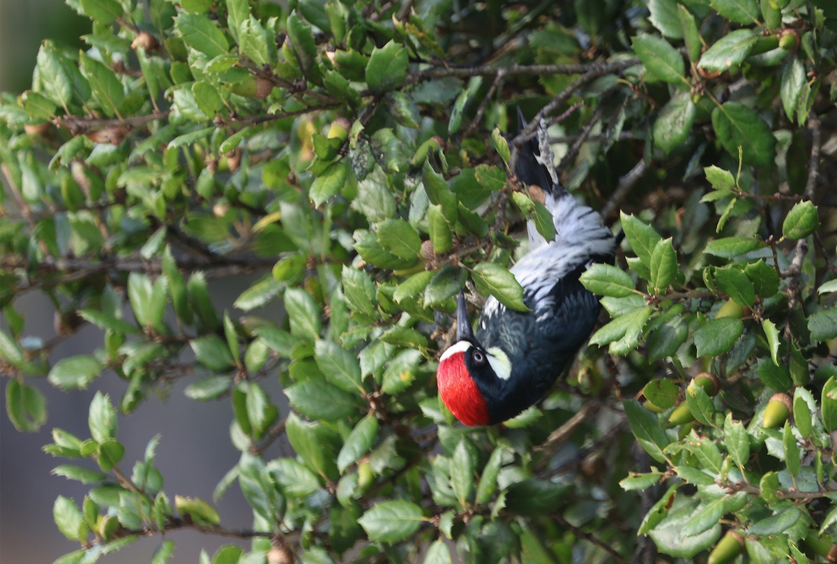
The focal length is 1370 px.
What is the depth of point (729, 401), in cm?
76.7
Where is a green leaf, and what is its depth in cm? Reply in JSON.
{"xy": [321, 400], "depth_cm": 82.8}
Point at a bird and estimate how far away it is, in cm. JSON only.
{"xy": [549, 299], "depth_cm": 80.4}
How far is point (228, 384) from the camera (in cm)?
91.4
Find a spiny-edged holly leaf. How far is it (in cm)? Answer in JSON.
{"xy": [392, 521], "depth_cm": 81.0}
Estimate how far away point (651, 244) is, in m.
0.71
